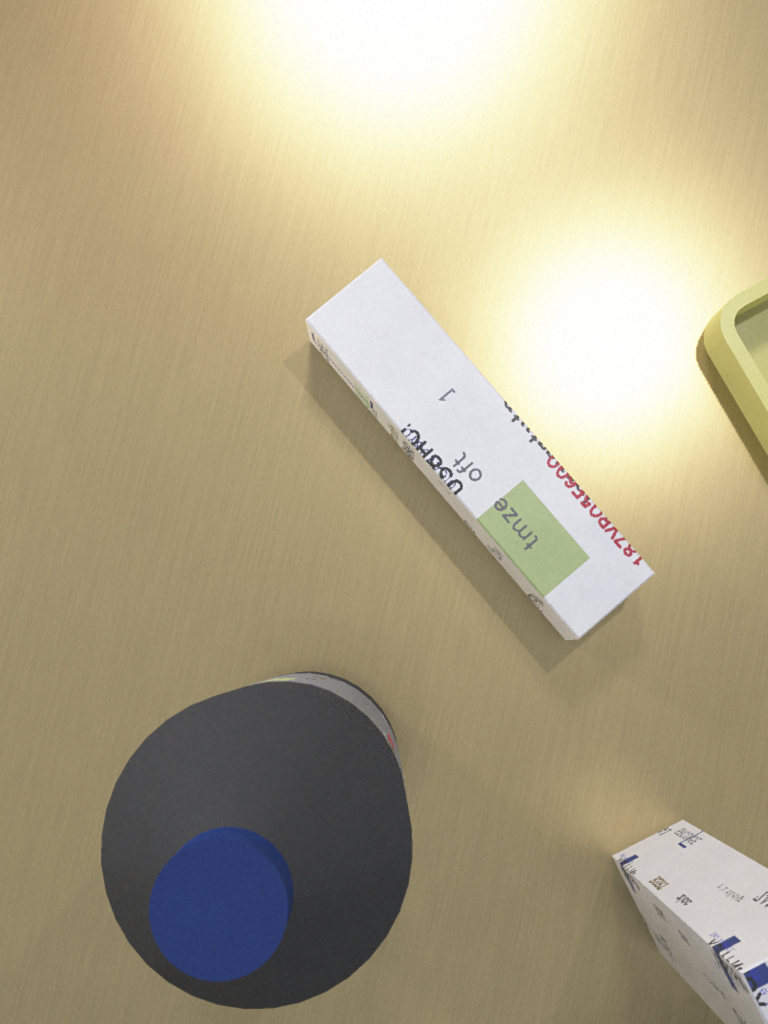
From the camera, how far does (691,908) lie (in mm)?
433

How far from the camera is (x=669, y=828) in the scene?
554 mm

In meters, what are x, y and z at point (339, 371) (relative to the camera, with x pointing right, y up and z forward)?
(-0.022, 0.069, 0.572)

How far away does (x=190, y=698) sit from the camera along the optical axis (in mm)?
565

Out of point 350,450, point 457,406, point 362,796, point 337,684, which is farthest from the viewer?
point 350,450

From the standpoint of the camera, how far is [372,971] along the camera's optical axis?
0.55m

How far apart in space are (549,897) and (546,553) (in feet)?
0.54

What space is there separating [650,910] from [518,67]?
16.31 inches

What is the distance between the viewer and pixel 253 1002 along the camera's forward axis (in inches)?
12.54

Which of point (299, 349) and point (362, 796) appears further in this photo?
point (299, 349)

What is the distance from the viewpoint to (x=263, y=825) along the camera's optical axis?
27.8cm

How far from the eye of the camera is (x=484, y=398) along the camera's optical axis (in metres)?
0.54

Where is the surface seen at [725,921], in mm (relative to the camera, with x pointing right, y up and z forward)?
(118, -141, 404)

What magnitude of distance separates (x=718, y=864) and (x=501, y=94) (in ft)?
1.26

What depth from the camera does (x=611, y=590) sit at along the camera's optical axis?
1.743ft

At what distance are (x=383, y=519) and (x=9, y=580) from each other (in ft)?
0.61

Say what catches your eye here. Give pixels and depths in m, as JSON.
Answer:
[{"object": "box", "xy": [477, 451], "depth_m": 0.538}]

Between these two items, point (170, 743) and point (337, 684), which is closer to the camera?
point (170, 743)
